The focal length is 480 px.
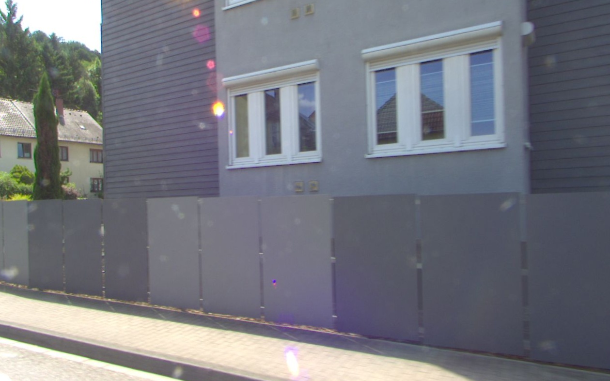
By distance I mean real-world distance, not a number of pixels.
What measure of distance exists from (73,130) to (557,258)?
156 ft

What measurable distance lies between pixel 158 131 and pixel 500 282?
8080 millimetres

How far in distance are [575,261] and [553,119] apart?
3381 millimetres

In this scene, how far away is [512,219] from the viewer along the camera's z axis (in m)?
4.51

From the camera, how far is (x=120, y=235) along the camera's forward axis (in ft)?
21.4

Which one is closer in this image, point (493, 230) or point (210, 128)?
point (493, 230)

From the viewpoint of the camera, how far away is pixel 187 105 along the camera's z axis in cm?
1009

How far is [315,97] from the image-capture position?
7.82 m

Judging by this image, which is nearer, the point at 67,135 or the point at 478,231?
the point at 478,231

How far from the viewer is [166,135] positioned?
10.3 m

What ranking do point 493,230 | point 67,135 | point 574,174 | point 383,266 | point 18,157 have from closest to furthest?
1. point 493,230
2. point 383,266
3. point 574,174
4. point 18,157
5. point 67,135

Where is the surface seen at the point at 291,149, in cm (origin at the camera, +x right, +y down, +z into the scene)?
(-24, -63, 762)

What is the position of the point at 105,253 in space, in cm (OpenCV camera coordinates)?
(-292, 89, 666)

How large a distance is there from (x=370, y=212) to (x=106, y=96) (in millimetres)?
8692

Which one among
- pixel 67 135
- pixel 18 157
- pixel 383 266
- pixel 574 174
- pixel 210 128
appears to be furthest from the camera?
pixel 67 135

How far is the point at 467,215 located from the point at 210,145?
631 centimetres

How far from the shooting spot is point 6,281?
26.0 ft

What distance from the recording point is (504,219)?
4.54m

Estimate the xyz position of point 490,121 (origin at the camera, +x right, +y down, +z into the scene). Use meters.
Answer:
(2.34, -0.84, 6.43)

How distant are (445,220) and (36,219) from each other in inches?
249

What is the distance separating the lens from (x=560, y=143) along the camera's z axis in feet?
23.2

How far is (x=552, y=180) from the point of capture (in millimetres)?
7087
